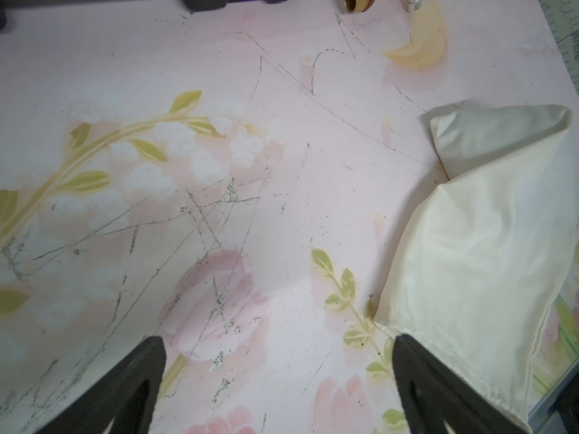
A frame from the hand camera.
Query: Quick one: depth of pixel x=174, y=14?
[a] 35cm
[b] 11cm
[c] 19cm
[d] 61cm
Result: [c]
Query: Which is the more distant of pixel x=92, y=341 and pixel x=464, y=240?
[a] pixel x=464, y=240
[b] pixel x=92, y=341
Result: [a]
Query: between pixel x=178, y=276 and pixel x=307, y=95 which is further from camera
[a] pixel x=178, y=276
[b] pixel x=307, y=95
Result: [b]
